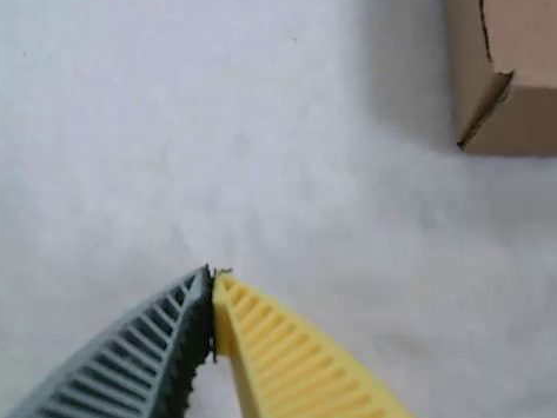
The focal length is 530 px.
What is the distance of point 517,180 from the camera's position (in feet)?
0.57

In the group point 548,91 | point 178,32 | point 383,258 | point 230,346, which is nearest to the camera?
point 230,346

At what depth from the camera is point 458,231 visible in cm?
16.8

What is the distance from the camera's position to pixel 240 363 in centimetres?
10.6

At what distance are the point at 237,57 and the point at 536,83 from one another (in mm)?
100

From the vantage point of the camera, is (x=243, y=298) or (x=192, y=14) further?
(x=192, y=14)

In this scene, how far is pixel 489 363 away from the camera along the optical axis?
155 mm

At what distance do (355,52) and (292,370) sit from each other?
0.13 m

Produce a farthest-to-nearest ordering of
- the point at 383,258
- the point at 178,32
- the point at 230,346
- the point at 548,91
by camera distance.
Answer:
the point at 178,32
the point at 383,258
the point at 548,91
the point at 230,346

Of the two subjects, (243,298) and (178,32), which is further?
(178,32)

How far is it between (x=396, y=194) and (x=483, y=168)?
0.03 m

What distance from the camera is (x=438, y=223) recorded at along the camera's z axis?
16.9cm

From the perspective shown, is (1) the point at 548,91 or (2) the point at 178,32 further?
(2) the point at 178,32

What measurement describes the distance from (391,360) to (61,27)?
0.17 m

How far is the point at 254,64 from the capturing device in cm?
19.2

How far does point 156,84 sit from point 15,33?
0.209 feet

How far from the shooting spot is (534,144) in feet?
0.55

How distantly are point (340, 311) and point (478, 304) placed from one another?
3.9cm

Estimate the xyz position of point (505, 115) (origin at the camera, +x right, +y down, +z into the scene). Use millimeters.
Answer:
(63, -26, 152)

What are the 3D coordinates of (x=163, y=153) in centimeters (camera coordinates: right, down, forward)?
(-4.0, -1.9, 18.1)

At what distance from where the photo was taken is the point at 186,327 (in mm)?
108

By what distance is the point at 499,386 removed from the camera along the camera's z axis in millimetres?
153

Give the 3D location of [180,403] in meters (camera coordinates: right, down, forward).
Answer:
(-0.018, 0.035, 0.097)
